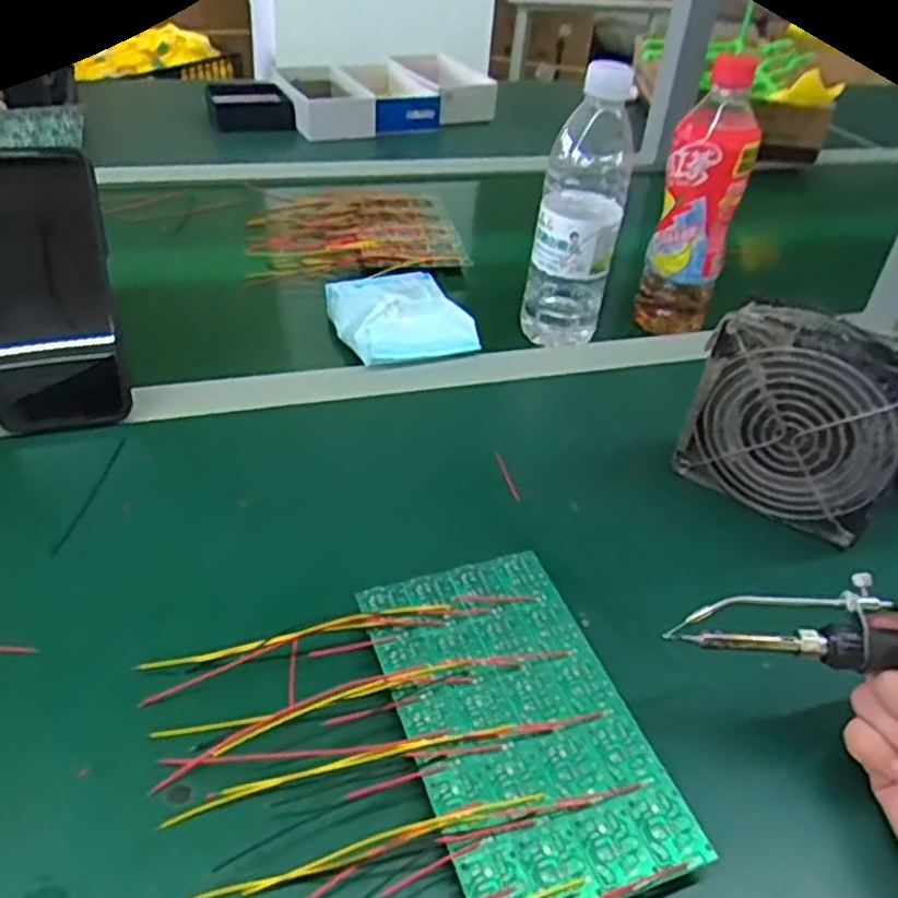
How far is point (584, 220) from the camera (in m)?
0.58
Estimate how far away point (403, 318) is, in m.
0.60
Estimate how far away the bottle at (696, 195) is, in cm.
63.5
